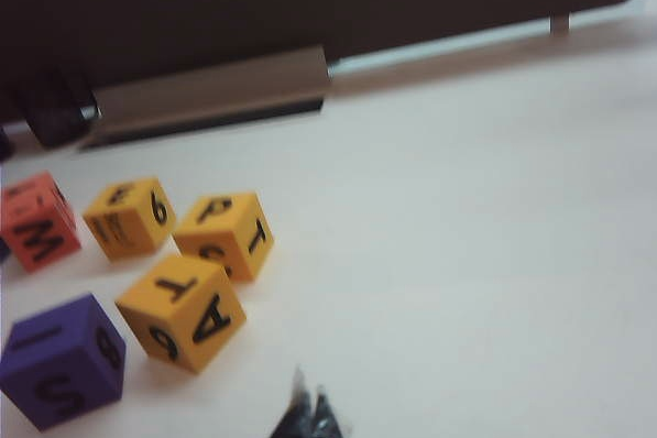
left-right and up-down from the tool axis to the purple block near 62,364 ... 6.6 inches left, then 5.9 inches down
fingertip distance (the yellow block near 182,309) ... 9.1 inches
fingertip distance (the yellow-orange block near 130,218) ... 15.2 inches
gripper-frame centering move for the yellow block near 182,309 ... 4.0 inches left, then 5.1 inches down
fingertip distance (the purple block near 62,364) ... 10.4 inches
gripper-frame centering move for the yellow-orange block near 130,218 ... 7.6 inches left, then 5.9 inches down
